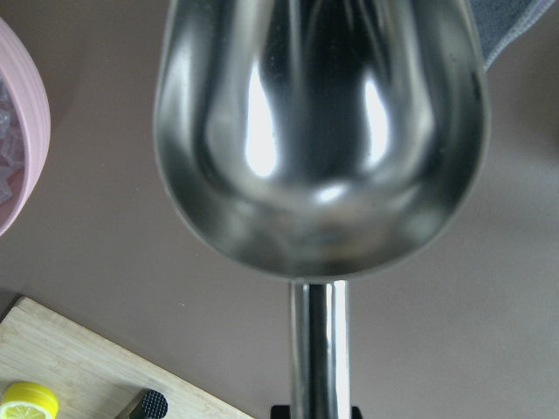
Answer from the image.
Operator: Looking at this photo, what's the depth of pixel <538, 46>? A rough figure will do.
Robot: 308 millimeters or so.
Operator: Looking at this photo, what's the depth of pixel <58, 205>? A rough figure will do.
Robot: 364 millimeters or so.
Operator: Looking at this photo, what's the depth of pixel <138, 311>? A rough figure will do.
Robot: 423 millimeters or so.
